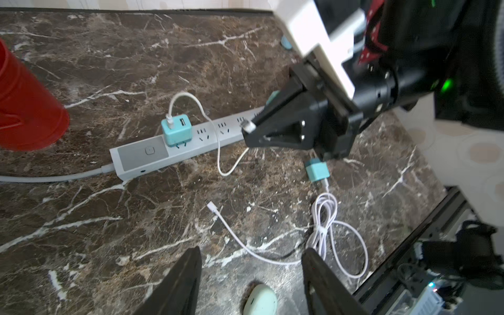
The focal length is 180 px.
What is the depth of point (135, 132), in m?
0.318
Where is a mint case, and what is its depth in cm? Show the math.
Pixel: (260, 300)
Edge pixels: (247, 299), (277, 299)
Span in pixels = 277 - 247 = 30 px
True span ≈ 4.6 cm
Distance = focal length * true span / span in pixels = 180 * 4.6 / 30 = 27.6 cm
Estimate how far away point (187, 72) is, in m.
0.399
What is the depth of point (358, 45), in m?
0.133
